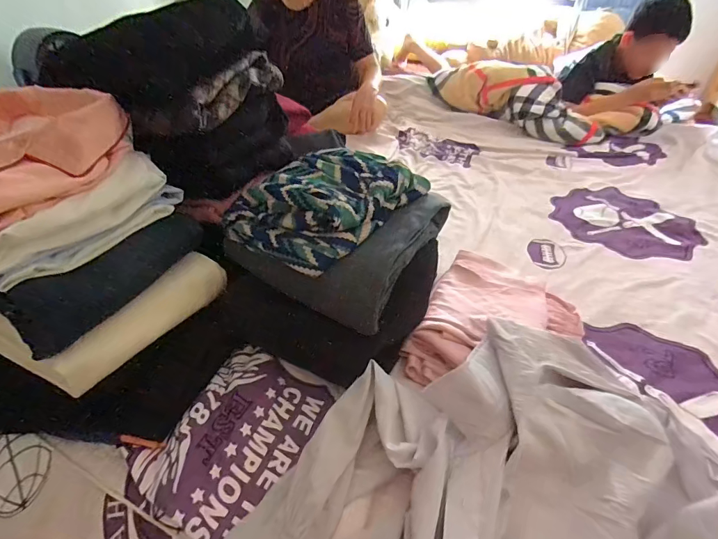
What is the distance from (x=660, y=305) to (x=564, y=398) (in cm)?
40.3

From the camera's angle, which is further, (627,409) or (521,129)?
(521,129)

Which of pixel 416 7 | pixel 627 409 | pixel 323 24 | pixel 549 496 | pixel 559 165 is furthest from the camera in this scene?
pixel 416 7

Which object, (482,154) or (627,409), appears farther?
(482,154)

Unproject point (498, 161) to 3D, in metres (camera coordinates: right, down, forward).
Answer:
(0.426, -0.328, 1.183)

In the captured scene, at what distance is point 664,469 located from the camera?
1.313 feet

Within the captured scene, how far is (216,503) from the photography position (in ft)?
1.409

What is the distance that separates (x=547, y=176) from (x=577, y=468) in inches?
34.74

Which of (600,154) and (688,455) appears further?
(600,154)

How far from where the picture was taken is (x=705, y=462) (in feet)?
1.457

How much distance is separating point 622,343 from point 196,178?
710mm

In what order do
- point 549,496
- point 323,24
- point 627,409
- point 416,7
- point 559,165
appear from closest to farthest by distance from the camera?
point 549,496, point 627,409, point 559,165, point 323,24, point 416,7

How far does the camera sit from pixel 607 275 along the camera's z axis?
0.760 m

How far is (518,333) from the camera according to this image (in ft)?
1.678

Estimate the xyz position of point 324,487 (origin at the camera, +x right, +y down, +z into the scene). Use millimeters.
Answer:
(-37, 232, 414)

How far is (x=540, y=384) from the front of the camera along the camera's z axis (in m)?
0.461

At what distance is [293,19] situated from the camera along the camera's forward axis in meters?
1.279

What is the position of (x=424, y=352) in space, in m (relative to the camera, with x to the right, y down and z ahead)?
(0.095, 0.119, 0.561)

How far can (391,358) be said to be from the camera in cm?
56.3

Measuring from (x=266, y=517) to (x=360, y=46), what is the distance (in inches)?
55.10

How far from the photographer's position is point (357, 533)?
403mm

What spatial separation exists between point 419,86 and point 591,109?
0.608 metres

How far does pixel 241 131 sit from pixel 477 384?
1.544 feet
